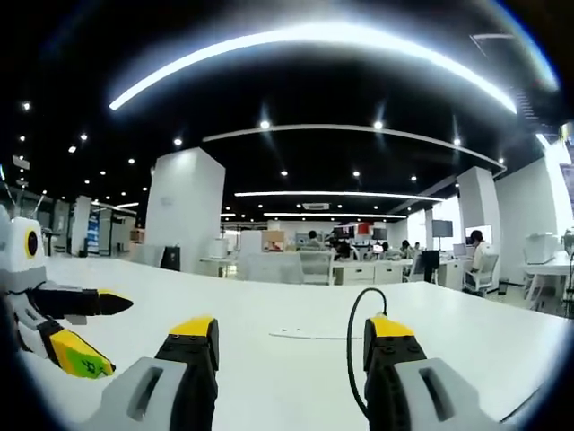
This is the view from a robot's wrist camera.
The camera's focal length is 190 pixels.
need distance the surface at (369, 114) to the flat pale plate @ (308, 335)
Answer:
3.06 metres
need distance the surface at (372, 179) to the surface at (173, 139)
Answer:
4.75 metres
need distance the surface at (133, 257) to the surface at (285, 196)
Answer:
4.26 metres
need distance the surface at (267, 129) to the surface at (179, 134)
Answer:
1.74 metres
Relative to the camera, is the flat pale plate @ (308, 335) nearer than the surface at (369, 114)? True or false?
Answer:
True
Estimate how far from the lens the surface at (267, 129) is.
Answer:
2.57 metres
Assess if the surface at (179, 134) is at a larger distance from the camera than the surface at (372, 179). True or false?
Answer:
False
The surface at (133, 257) and the surface at (285, 196): which is further from the camera?
Answer:
The surface at (285, 196)
